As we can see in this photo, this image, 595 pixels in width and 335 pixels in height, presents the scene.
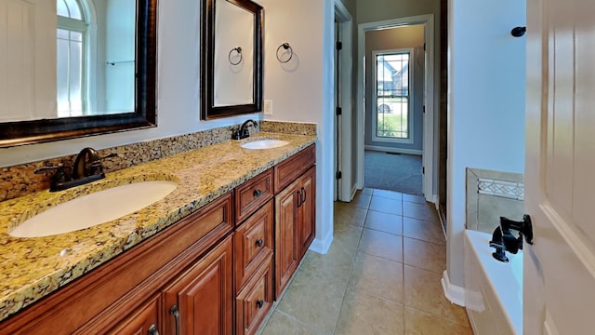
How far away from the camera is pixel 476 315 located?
1518 mm

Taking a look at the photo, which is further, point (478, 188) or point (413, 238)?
point (413, 238)

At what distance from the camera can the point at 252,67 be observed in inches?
89.7

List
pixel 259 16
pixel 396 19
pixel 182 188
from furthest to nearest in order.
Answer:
pixel 396 19
pixel 259 16
pixel 182 188

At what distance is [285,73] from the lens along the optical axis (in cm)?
235

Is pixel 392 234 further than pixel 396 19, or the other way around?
pixel 396 19

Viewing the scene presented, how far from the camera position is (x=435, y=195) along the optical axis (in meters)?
3.50

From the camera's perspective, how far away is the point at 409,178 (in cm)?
458

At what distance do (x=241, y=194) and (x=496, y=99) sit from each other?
4.71 ft

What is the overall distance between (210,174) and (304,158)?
0.92m

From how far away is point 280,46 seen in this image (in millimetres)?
2340

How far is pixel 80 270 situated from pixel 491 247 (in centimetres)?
167

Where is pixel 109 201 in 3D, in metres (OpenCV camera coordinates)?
(-0.70, 0.13, 1.11)

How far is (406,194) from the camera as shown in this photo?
3.78 m

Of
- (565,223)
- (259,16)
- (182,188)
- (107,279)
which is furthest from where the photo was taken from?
(259,16)

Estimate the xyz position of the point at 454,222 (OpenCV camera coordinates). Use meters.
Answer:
(0.92, 0.33, 1.78)

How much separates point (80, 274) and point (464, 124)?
5.89 feet

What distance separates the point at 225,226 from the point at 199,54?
1.12 m

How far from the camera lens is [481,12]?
1600 millimetres

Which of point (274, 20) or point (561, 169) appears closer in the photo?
point (561, 169)

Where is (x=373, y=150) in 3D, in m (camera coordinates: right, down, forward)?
(1.72, -0.39, 6.84)

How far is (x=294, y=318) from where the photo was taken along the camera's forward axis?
167 cm

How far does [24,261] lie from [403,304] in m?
1.78
